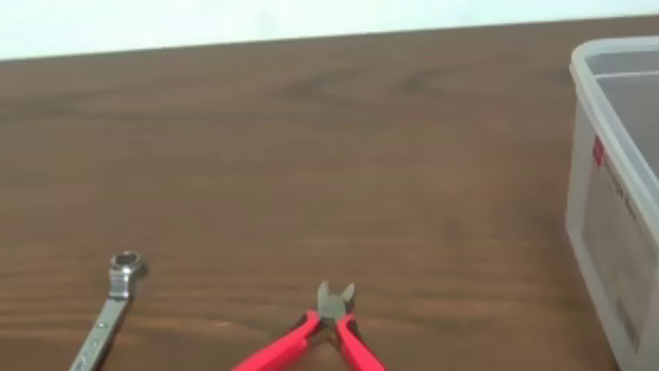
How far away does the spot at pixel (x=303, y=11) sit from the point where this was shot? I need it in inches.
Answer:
23.8 in
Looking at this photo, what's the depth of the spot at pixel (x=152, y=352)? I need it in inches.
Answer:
12.6 in
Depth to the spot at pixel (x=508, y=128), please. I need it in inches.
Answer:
18.5 in
